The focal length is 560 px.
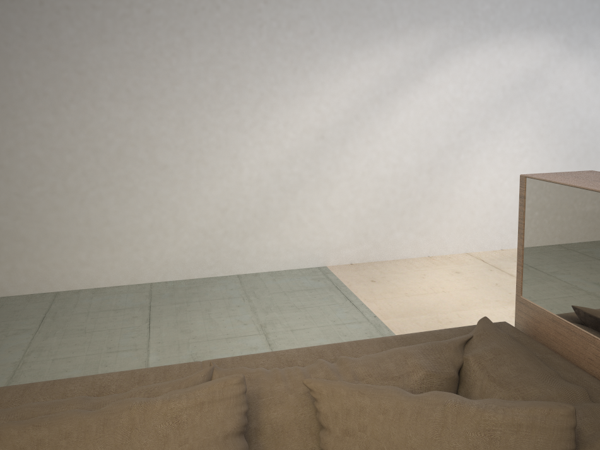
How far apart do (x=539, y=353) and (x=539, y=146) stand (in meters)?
3.45

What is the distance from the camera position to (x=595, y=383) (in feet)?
3.83

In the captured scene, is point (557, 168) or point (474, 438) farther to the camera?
point (557, 168)

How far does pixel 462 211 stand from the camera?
430 cm

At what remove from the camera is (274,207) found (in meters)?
3.93

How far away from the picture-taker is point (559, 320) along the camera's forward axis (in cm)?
134

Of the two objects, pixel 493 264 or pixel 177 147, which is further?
pixel 493 264

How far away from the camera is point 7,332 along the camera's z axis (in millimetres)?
3078

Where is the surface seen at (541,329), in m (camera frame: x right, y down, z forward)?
(0.60, 0.26, 1.42)

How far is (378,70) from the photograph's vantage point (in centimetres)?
391

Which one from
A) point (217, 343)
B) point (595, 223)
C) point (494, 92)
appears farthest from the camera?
point (494, 92)

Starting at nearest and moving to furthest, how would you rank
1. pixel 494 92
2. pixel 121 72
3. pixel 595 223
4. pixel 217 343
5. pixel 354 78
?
pixel 595 223 < pixel 217 343 < pixel 121 72 < pixel 354 78 < pixel 494 92

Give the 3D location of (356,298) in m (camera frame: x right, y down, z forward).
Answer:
(0.35, 0.45, 3.46)

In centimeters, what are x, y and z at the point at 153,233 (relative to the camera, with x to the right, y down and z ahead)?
(-98, 5, 377)

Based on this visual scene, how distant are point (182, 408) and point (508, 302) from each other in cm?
276

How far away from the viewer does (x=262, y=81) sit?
12.2 ft

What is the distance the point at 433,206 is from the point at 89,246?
2473mm

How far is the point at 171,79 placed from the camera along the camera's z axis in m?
3.59

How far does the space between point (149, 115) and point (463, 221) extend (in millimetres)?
2459

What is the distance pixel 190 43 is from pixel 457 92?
1969mm

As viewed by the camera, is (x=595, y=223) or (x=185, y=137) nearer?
(x=595, y=223)

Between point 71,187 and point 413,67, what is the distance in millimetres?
2488

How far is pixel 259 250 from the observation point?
3.98m
